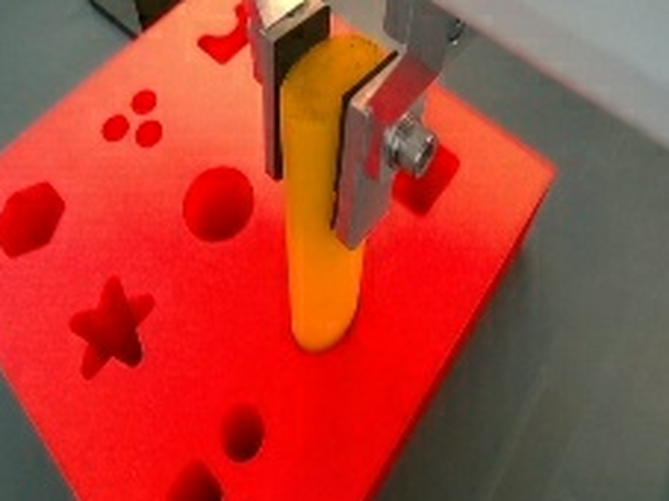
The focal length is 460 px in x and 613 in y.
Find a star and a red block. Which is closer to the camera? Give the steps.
Star: pixel (113, 331), depth ≈ 21.8 cm
Red block: pixel (425, 384), depth ≈ 18.5 cm
Compare the depths: 18.5 < 21.8
Answer: red block
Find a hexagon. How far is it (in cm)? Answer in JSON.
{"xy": [30, 219], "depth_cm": 24.4}
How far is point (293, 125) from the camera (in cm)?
11.8
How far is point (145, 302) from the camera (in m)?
0.21
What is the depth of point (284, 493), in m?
0.17
